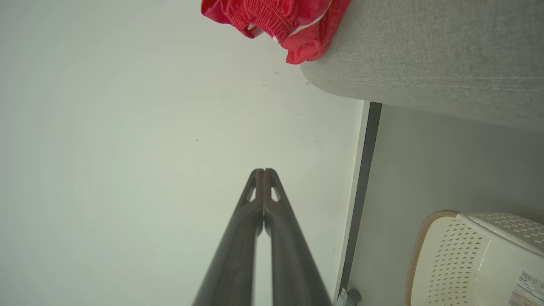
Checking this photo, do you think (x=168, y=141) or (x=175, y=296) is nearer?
(x=168, y=141)

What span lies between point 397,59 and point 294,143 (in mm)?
501

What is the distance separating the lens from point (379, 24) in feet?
0.57

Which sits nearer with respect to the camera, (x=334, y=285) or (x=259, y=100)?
(x=259, y=100)

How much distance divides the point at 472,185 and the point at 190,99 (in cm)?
71.0

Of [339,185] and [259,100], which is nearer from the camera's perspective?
[259,100]

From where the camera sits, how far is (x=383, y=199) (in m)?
0.69

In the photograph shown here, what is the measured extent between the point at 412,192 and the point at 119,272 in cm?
109.0

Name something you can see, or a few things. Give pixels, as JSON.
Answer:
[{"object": "barcode label", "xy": [527, 282]}]

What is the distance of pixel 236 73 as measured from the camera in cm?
56.6

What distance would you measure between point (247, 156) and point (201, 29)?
36.6 centimetres

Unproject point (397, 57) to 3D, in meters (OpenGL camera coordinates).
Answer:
(0.109, 0.097, -0.173)

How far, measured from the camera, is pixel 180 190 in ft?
2.27

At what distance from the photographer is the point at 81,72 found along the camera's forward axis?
50.6cm

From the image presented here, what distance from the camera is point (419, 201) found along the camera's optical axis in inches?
21.45

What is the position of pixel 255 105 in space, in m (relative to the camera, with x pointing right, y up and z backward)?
(-0.048, 0.190, -0.609)

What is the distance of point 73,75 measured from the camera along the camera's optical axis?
507 millimetres

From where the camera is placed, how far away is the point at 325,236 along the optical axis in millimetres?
861
